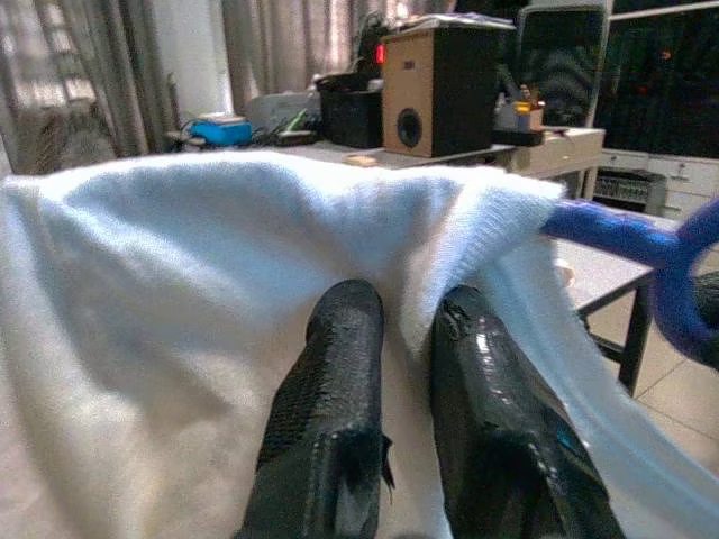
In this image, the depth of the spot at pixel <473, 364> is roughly 6.7 cm.
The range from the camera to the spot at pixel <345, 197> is 9.2 cm.
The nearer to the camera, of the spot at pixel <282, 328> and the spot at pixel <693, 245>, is the spot at pixel <693, 245>.
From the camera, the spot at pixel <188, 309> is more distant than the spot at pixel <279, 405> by 4.6 cm.
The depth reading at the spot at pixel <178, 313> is 11.2 cm.
